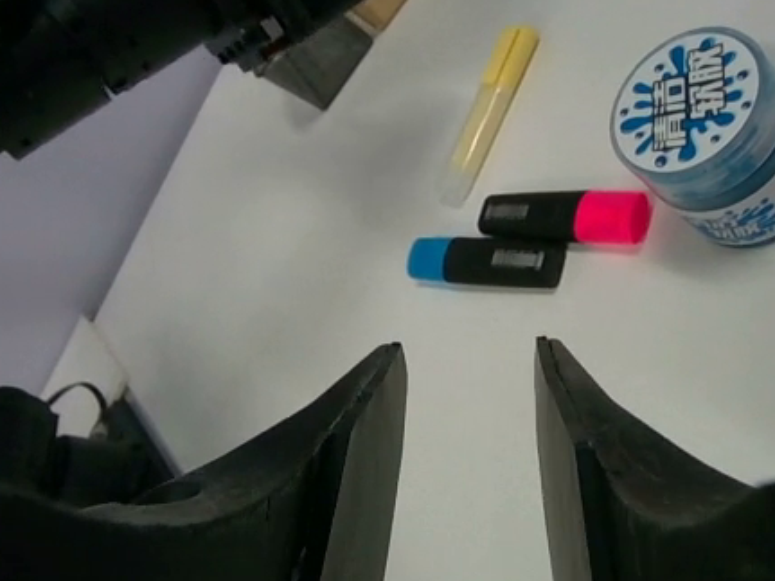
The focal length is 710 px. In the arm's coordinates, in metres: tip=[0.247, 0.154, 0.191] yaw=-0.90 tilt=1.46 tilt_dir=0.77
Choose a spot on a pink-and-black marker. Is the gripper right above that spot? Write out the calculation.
Pink-and-black marker: at (605, 218)
Spot straight below the gripper: (770, 498)
Error right in the image: about -0.044 m
Error up in the image: about 0.132 m
Image right, in the arm's axes = (cos(yaw), sin(yaw)) = (cos(-0.90), sin(-0.90)) = (0.622, -0.783)
Image up, in the arm's axes = (-sin(yaw), cos(yaw)) = (0.783, 0.622)
Move = error right * image right + error up * image up = -0.044 * (0.622, -0.783) + 0.132 * (0.783, 0.622) = (0.076, 0.117) m
New position = tip + move = (0.247, 0.154) + (0.076, 0.117) = (0.323, 0.271) m
Length of the move = sqrt(0.076^2 + 0.117^2) = 0.140 m
Lined up (within 0.02 m)? 0.140 >= 0.02, so no
